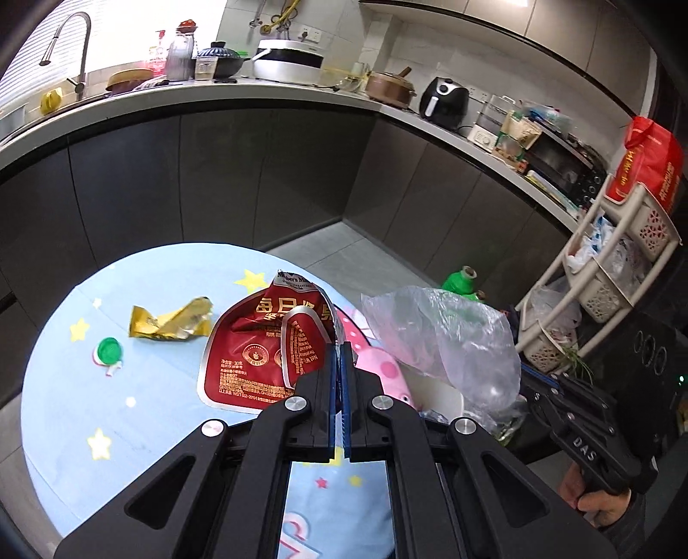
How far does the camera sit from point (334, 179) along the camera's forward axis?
131.0 cm

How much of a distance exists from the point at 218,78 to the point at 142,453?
3.618 feet

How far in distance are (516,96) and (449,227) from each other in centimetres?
96.7

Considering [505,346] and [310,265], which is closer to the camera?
[505,346]

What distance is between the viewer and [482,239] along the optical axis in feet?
3.746

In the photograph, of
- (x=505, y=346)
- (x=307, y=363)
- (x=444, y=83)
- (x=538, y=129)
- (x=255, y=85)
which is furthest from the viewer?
(x=444, y=83)

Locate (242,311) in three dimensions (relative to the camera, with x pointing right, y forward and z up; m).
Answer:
(-0.054, 0.143, -0.013)

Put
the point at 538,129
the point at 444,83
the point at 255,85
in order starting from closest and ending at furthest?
1. the point at 255,85
2. the point at 538,129
3. the point at 444,83

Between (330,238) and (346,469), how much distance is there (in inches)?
54.38

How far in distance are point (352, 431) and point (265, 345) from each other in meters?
0.079

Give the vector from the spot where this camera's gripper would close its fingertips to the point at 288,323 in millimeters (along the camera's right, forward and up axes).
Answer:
(-26, 7, 17)

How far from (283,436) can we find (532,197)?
1.277 metres

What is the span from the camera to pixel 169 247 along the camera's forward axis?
15.28 inches

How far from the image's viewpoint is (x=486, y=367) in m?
0.147

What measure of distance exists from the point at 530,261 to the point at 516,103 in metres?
0.876

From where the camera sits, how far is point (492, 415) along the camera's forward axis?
0.486 ft

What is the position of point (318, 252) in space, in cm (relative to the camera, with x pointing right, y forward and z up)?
(-10.1, 140.9, 20.0)

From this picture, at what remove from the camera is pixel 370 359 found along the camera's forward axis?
349 mm

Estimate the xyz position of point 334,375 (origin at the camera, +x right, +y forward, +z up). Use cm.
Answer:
(-0.1, 9.8, -3.3)

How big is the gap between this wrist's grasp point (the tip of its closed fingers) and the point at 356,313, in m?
0.274

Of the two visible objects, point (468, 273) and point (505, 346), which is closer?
point (505, 346)

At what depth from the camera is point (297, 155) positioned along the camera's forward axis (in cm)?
100.2

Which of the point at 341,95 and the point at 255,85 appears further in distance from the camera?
the point at 341,95

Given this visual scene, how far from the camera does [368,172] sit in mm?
1392

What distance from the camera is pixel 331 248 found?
145.8 cm

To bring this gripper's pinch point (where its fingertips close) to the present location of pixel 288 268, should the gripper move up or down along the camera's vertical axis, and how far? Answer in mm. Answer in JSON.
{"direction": "up", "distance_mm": 70}

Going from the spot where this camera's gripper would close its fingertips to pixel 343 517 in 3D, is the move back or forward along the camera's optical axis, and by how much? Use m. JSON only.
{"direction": "forward", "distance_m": 0.069}
